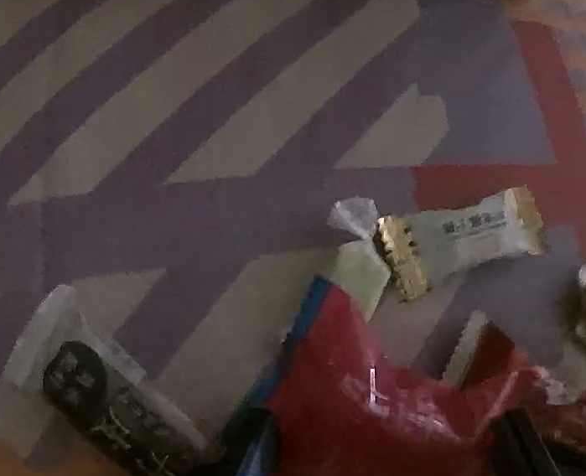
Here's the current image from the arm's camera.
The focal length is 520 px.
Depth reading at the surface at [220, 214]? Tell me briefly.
Its depth is about 5.9 inches.

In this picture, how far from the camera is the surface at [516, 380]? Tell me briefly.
Roughly 5.0 inches from the viewpoint.

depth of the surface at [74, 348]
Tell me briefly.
About 4.6 inches from the camera.

